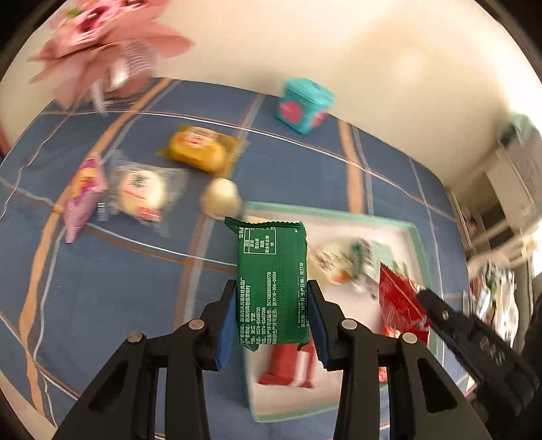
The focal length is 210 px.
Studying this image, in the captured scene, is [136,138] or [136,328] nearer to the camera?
[136,328]

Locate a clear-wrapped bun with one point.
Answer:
[141, 193]

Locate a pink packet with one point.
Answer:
(83, 193)

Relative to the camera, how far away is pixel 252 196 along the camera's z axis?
255mm

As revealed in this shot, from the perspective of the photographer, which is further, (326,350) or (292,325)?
(292,325)

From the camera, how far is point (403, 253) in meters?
0.29

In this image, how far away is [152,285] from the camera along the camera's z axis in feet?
0.60

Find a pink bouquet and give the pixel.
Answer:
(108, 44)

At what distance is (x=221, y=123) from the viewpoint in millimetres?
299

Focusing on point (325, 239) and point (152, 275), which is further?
point (325, 239)

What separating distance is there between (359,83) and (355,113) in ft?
0.26

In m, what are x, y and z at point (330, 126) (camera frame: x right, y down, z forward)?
(0.127, -0.224, 0.386)

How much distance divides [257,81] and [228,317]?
45.3cm

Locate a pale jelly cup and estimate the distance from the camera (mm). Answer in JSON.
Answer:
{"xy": [220, 198], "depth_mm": 210}

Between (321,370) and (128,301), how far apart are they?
215 millimetres

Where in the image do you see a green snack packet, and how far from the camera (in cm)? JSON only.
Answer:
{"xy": [273, 284], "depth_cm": 10.6}

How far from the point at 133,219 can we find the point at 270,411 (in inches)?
10.08

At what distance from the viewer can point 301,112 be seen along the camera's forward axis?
30.8 cm

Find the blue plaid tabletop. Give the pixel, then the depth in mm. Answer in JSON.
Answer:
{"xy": [119, 288], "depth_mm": 168}

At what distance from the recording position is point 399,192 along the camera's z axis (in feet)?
1.17

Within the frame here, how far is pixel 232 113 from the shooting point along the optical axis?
12.59 inches

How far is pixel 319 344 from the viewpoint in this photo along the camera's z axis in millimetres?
74

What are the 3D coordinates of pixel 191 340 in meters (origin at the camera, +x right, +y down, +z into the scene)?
(-0.028, 0.039, 0.063)
